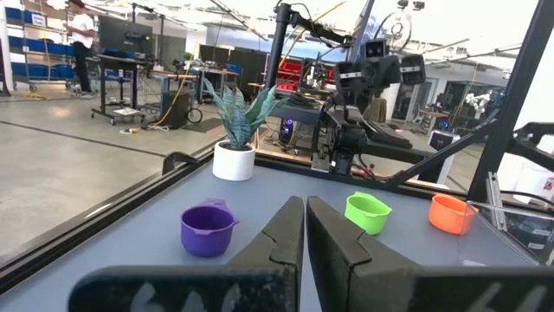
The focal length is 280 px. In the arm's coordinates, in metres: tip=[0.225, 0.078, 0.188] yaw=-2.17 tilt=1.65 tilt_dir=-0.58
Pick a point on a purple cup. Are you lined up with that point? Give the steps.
Purple cup: at (209, 221)
Spot straight below the gripper: below the image
Error right in the image: about -0.095 m
Error up in the image: about 0.273 m
Image right, in the arm's axes = (cos(yaw), sin(yaw)) = (cos(-2.17), sin(-2.17)) = (-0.564, -0.826)
Image up, in the arm's axes = (-sin(yaw), cos(yaw)) = (0.826, -0.564)
Move = error right * image right + error up * image up = -0.095 * (-0.564, -0.826) + 0.273 * (0.826, -0.564) = (0.279, -0.076) m
New position = tip + move = (0.225, 0.078) + (0.279, -0.076) = (0.504, 0.002) m
Length of the move = sqrt(0.279^2 + (-0.076)^2) = 0.289 m
Lined up (within 0.02 m)? 0.289 >= 0.02, so no
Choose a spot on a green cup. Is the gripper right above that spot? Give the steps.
Green cup: at (362, 217)
Spot straight below the gripper: below the image
Error right in the image: about 0.154 m
Error up in the image: about 0.342 m
Image right, in the arm's axes = (cos(yaw), sin(yaw)) = (cos(-2.17), sin(-2.17)) = (-0.564, -0.826)
Image up, in the arm's axes = (-sin(yaw), cos(yaw)) = (0.826, -0.564)
Move = error right * image right + error up * image up = 0.154 * (-0.564, -0.826) + 0.342 * (0.826, -0.564) = (0.196, -0.320) m
New position = tip + move = (0.225, 0.078) + (0.196, -0.320) = (0.421, -0.242) m
Length of the move = sqrt(0.196^2 + (-0.320)^2) = 0.375 m
Lined up (within 0.02 m)? 0.375 >= 0.02, so no
